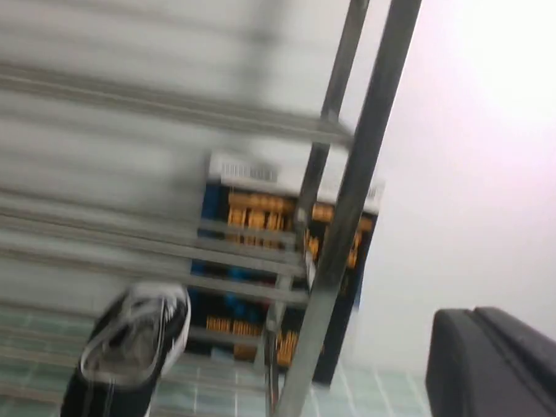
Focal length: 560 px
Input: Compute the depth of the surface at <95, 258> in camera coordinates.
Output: Close to 69.1 centimeters.
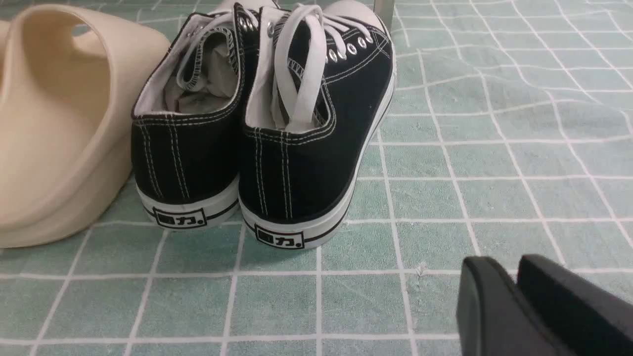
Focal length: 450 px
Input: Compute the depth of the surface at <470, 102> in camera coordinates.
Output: Close to 38.6 centimeters.
